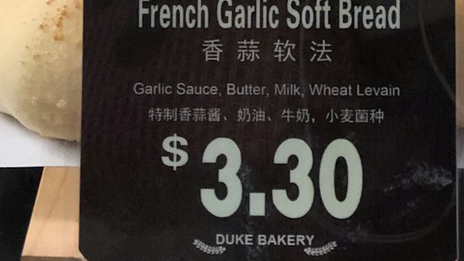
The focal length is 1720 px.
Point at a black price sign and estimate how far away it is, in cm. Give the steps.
Location: (270, 117)
Edge pixels: (84, 117), (452, 120)
Size in pixels = sqrt((452 - 84)^2 + (120 - 117)^2) = 368 px
True size ≈ 9.0 cm
Distance = focal length * true size / size in pixels = 1720 * 9.0 / 368 = 42.1 cm
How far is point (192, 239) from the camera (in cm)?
42.8
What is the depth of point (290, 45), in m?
0.414
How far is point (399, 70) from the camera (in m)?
0.416
